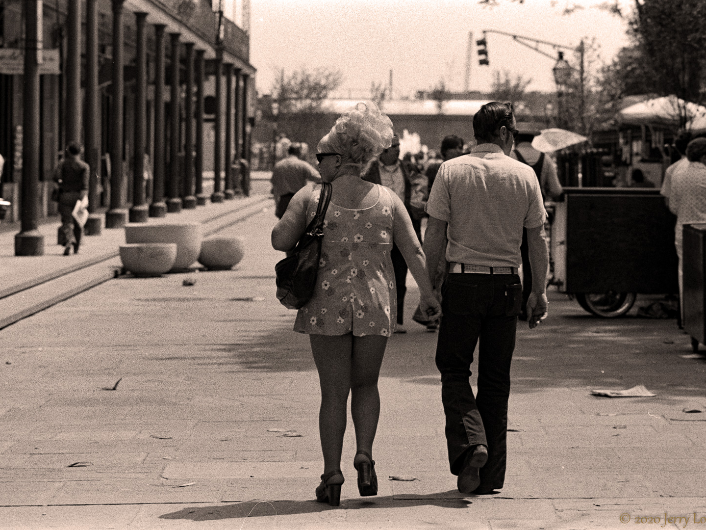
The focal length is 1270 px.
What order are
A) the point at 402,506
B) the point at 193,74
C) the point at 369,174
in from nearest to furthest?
the point at 402,506 < the point at 369,174 < the point at 193,74

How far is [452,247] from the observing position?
5.91 meters

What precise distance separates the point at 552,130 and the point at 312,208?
17.8m

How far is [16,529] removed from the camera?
5126 millimetres

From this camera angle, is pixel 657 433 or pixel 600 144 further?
pixel 600 144

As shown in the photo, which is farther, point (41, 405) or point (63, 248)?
point (63, 248)

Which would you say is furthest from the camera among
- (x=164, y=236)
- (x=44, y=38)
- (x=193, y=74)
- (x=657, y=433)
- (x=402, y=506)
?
(x=193, y=74)

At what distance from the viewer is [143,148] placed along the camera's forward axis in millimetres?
28796

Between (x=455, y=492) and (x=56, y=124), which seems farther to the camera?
(x=56, y=124)

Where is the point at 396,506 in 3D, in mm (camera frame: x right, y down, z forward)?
(186, 1033, 5444)

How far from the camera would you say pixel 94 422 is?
7480 millimetres

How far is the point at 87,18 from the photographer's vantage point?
24.2 meters

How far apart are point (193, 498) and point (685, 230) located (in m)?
6.16

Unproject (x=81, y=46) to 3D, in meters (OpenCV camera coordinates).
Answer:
(-7.61, -6.10, 35.70)

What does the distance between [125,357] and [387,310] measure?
16.6ft

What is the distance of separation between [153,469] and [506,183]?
220 cm

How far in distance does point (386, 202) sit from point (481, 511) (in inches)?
55.3

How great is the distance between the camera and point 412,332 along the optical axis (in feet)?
39.3

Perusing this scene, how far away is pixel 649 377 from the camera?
9.21 metres

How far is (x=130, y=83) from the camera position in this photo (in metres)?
36.2

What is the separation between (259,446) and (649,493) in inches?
84.3

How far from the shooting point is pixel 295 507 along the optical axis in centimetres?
546

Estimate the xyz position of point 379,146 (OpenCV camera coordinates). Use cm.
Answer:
(12, -53, 567)
